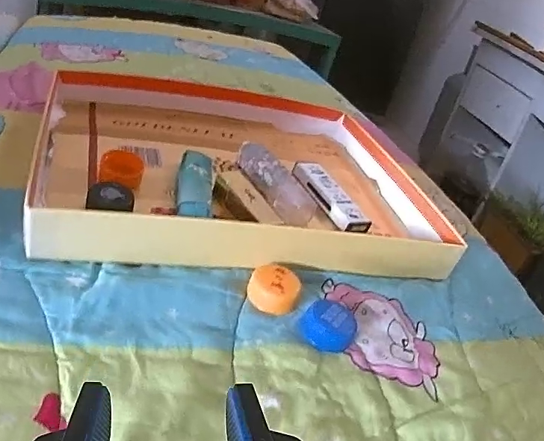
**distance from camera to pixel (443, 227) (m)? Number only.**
0.35

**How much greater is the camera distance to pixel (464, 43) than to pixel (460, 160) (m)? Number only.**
0.47

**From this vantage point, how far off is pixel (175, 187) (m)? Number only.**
0.31

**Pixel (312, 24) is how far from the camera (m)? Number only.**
1.30

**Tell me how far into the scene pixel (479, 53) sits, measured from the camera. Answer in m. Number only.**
1.50

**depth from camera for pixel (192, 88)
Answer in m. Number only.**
0.43

